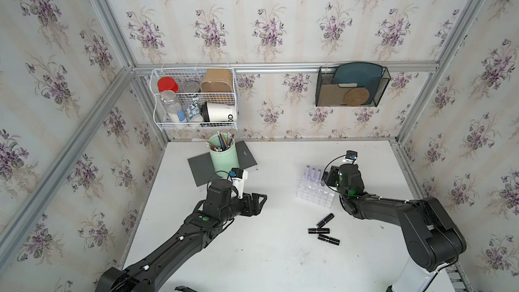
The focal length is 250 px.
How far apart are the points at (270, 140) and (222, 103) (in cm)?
35.9
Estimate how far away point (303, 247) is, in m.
0.89
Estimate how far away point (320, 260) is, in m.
0.86
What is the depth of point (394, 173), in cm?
110.8
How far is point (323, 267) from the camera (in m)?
0.85
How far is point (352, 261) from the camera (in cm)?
85.3
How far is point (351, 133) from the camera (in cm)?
125.5
